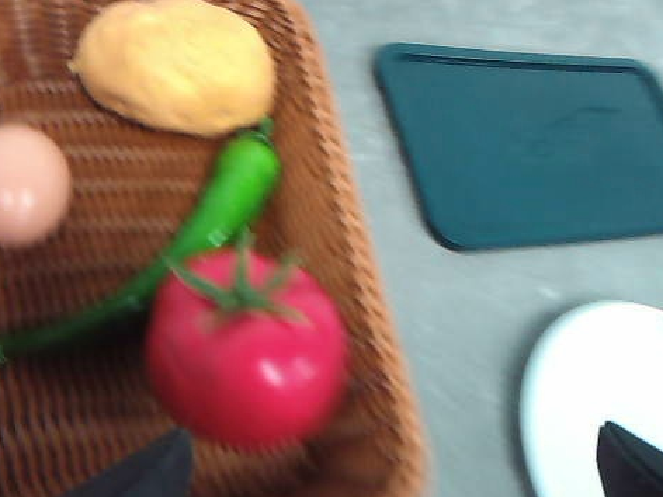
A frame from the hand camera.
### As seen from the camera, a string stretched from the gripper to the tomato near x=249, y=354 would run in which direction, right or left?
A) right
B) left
B

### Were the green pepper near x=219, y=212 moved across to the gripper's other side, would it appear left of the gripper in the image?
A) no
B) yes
A

